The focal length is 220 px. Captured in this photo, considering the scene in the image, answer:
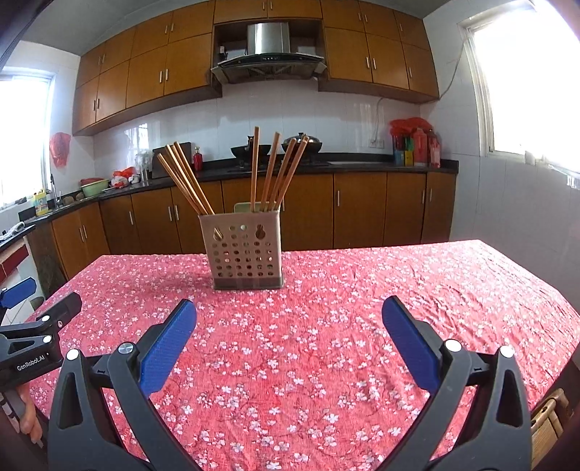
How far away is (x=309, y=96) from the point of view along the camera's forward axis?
175.5 cm

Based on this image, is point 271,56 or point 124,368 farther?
point 271,56

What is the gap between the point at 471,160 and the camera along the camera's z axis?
50.84 inches

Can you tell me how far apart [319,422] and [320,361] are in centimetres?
8.3

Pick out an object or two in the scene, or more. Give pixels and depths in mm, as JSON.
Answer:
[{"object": "dark counter", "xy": [354, 165], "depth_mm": 1553}, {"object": "utensil holder", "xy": [245, 250], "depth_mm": 364}]

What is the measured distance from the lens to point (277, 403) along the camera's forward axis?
7.17 inches

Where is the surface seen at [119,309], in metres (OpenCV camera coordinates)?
(-0.312, 0.136, 0.307)

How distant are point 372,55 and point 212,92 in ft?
4.545

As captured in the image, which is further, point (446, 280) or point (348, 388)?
point (446, 280)

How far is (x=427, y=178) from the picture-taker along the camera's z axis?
1.504 meters

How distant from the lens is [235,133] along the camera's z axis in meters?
1.821

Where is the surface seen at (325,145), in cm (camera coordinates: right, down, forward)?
(33.1, -82.4, 191.8)

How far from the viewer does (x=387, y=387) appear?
0.186 m

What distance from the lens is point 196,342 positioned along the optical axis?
0.262 meters

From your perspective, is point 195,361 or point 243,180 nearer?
point 195,361

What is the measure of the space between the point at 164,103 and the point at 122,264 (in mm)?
1725

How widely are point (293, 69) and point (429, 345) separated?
77.41 inches

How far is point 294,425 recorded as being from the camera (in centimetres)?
15.5
